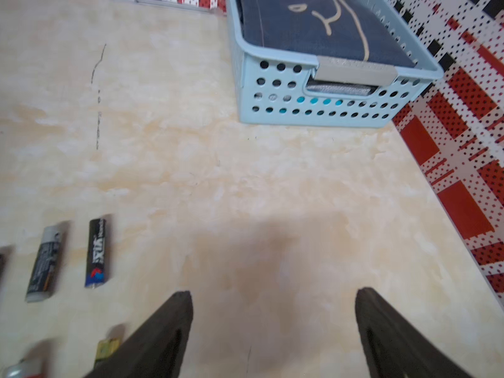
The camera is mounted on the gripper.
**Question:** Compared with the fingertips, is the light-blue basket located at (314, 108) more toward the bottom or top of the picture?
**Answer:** top

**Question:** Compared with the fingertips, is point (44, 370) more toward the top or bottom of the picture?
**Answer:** bottom

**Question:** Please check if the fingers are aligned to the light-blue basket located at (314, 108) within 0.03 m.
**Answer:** no

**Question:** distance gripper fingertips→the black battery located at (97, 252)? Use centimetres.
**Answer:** 12.8

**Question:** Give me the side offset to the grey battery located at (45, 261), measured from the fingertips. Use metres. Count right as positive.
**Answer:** -0.146

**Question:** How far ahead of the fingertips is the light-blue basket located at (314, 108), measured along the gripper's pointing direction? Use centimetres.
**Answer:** 18.0

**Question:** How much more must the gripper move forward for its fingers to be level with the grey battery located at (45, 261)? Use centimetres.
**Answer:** 3.7

